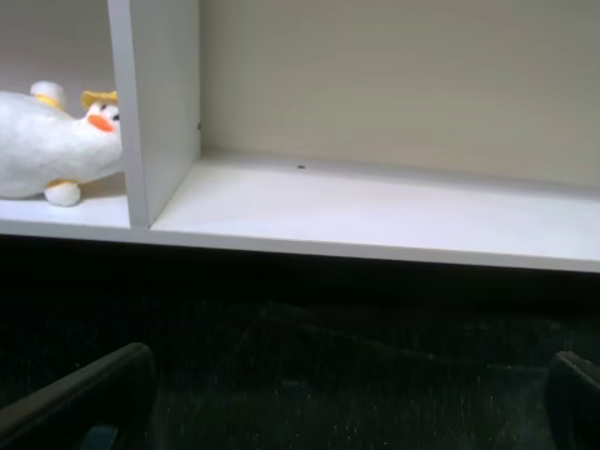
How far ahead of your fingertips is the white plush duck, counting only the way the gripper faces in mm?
about 206 millimeters
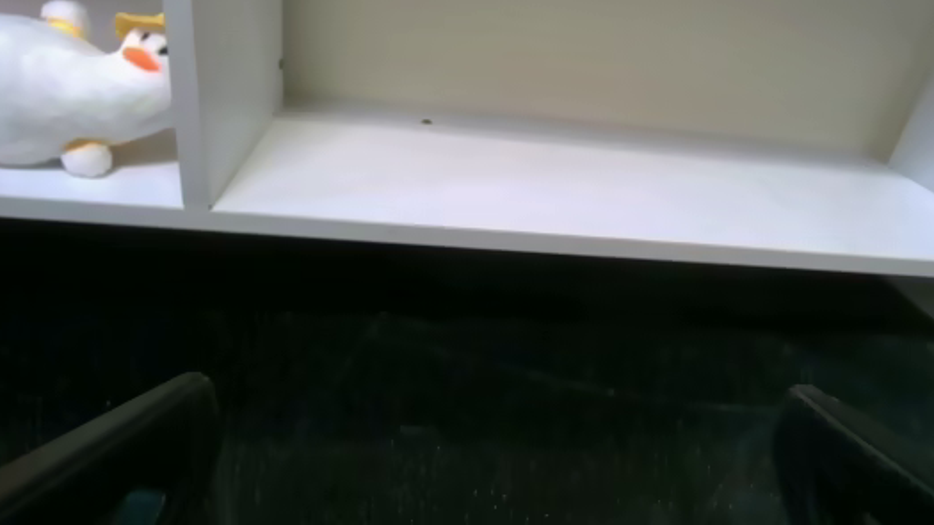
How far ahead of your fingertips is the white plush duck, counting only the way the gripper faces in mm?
about 205 millimeters
